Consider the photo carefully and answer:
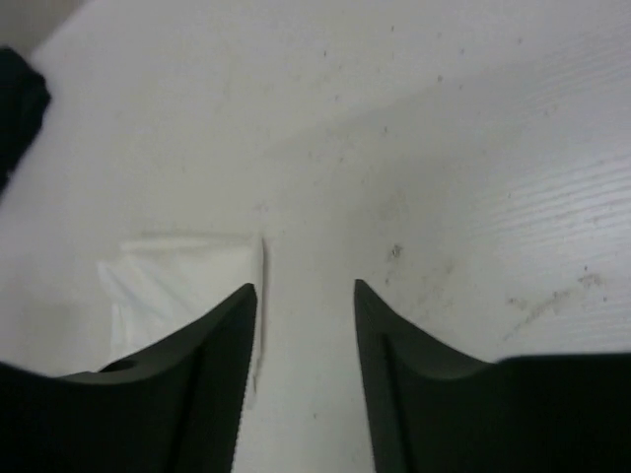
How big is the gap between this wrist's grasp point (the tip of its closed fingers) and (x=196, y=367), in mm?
72

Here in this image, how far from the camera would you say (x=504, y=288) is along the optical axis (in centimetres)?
19.9

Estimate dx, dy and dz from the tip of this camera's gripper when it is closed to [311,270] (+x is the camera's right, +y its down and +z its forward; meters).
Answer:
(0.001, 0.001, 0.114)

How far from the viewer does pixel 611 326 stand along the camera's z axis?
174 mm

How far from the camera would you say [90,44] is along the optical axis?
19.38 inches

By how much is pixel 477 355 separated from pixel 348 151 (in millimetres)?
148

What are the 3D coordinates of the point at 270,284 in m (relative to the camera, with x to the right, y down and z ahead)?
(-0.033, 0.032, 0.279)

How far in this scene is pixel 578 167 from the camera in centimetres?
18.9

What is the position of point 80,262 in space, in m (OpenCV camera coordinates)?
(-0.261, 0.025, 0.424)

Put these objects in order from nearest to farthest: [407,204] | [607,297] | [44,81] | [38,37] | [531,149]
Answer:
[607,297]
[531,149]
[407,204]
[44,81]
[38,37]

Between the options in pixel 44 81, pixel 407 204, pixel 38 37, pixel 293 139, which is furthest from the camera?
pixel 38 37

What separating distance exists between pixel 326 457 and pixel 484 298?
13.6cm

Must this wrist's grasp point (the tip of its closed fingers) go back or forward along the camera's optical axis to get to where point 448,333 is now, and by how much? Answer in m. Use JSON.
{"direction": "forward", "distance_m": 0.061}

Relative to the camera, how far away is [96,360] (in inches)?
14.99

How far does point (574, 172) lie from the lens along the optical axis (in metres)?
0.190

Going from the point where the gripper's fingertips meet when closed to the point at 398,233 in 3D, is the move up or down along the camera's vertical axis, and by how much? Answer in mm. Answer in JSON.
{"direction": "up", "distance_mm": 23}

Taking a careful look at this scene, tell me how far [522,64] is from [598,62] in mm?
35

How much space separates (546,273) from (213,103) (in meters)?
0.290

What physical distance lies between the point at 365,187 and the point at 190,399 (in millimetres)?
194

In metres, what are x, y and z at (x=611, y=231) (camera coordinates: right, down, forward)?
(0.137, -0.004, 0.179)

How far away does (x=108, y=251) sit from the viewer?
0.397m

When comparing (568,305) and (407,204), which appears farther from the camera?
(407,204)

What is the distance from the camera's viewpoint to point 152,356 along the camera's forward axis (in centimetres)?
8.2

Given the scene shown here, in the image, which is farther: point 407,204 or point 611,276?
point 407,204

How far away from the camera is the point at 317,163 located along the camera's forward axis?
273 mm

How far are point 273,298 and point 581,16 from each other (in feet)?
0.794

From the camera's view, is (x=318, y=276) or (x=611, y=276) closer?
(x=611, y=276)
